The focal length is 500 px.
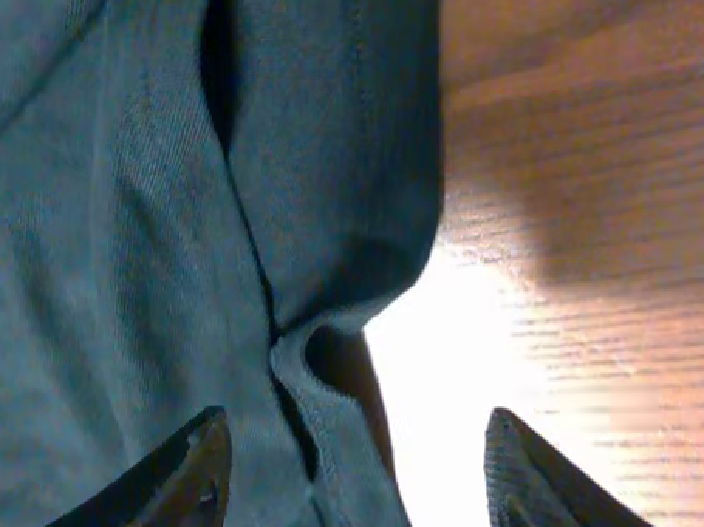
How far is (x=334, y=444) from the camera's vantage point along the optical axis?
14.6 cm

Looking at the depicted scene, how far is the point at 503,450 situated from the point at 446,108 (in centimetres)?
7.5

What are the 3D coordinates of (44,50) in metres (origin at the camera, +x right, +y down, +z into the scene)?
(-0.083, -0.058, 0.135)

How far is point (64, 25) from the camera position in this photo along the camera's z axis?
132 millimetres

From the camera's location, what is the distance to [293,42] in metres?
0.120

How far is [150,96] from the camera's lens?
5.05 inches

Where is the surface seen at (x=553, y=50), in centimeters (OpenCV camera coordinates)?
(4.3, -4.6, 10.6)

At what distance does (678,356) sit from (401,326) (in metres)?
0.067

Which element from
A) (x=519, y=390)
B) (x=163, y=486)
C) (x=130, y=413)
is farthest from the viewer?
(x=130, y=413)

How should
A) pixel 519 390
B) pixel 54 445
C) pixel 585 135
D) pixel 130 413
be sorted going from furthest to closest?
pixel 54 445
pixel 130 413
pixel 519 390
pixel 585 135

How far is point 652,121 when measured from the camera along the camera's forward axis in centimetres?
10.5

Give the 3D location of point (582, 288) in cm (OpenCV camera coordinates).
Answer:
(5.5, 0.6, 11.9)

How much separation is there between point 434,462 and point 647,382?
6.1cm

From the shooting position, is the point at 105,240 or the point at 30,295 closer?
the point at 105,240

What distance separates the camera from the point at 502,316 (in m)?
0.127

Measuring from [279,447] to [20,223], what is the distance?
107mm

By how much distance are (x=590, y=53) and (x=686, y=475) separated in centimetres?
10.6

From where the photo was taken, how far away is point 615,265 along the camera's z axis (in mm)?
115

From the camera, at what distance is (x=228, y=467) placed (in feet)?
0.309

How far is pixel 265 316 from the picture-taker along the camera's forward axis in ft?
0.465

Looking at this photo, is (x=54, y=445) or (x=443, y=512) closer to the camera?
(x=443, y=512)
